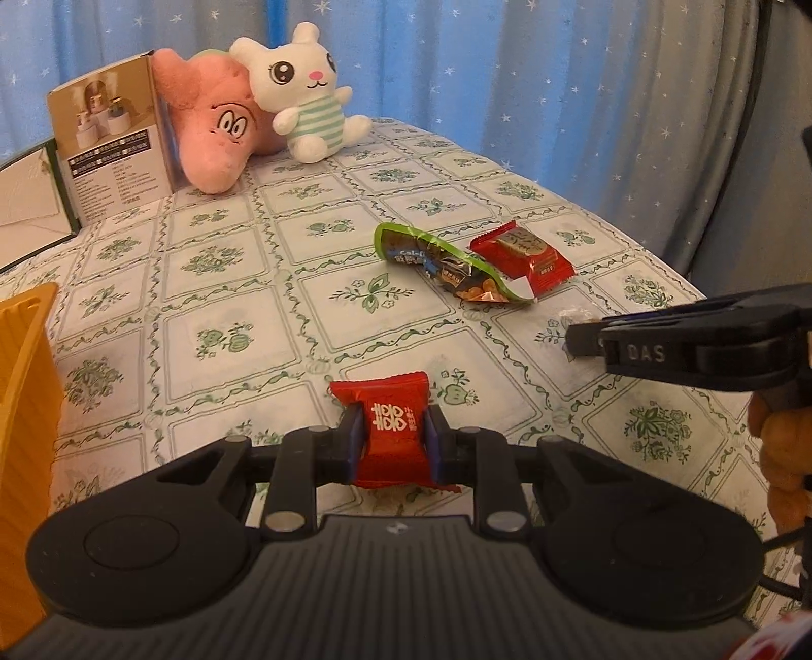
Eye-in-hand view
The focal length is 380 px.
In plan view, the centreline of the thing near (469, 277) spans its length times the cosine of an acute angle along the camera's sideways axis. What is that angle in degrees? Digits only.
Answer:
31
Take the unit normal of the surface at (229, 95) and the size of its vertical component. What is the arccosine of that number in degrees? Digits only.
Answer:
72
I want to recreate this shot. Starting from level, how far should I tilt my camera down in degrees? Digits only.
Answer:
46
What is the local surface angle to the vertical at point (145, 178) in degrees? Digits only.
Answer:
3
